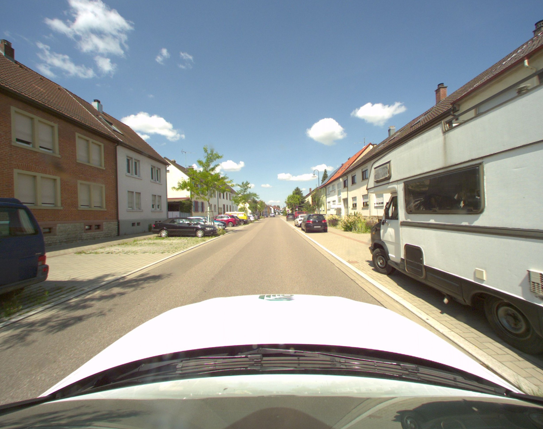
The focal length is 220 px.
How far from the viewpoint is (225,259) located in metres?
7.47

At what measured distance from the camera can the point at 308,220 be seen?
16845 millimetres

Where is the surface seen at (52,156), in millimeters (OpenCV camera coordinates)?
(-12002, -3149, 11844)

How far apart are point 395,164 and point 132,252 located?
10613 millimetres

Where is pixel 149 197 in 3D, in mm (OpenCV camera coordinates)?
(-11863, -1627, 21059)

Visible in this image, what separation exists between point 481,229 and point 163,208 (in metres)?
25.4

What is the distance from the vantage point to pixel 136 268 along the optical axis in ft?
21.8

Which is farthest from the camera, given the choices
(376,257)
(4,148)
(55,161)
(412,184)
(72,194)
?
(72,194)

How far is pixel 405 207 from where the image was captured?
3.86m

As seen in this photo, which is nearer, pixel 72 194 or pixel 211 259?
pixel 211 259

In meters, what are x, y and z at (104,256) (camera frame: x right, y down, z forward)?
(-6.76, 1.66, 8.80)

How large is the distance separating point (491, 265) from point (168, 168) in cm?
3402

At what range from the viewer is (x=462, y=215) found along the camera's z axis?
2697 millimetres

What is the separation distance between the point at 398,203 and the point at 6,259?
23.2 ft

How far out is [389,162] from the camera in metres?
4.31

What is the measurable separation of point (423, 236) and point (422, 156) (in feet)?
4.11

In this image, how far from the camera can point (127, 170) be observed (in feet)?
60.8

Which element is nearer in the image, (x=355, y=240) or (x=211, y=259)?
(x=211, y=259)

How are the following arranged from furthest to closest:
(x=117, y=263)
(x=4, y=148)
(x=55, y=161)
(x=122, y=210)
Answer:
(x=122, y=210) → (x=55, y=161) → (x=4, y=148) → (x=117, y=263)

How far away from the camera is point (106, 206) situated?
51.1ft

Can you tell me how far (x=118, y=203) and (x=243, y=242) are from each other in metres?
11.5

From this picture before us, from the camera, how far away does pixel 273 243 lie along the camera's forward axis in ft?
37.1

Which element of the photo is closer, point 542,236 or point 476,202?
point 542,236
